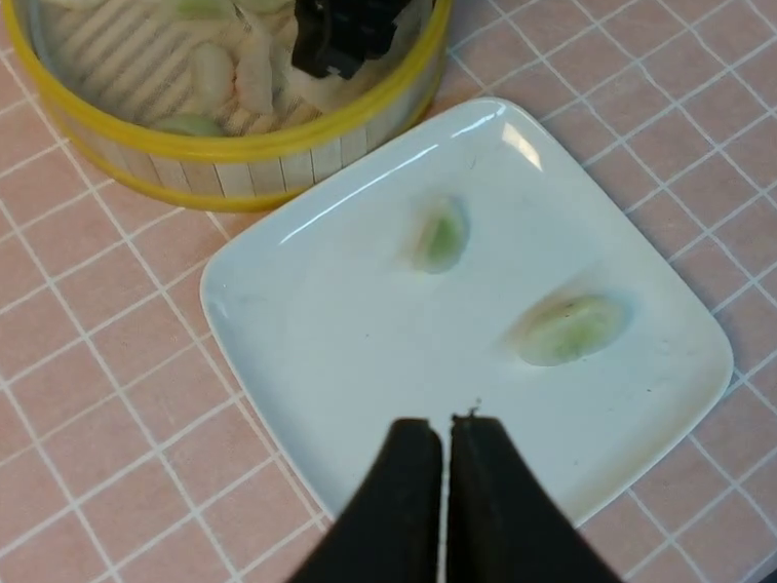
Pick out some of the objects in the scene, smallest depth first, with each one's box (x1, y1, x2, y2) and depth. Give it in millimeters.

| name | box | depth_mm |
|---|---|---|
| white dumpling | [515, 296, 627, 366] | 511 |
| white square plate | [201, 100, 733, 523] | 518 |
| white dumpling | [235, 30, 274, 114] | 544 |
| white dumpling | [192, 43, 234, 113] | 546 |

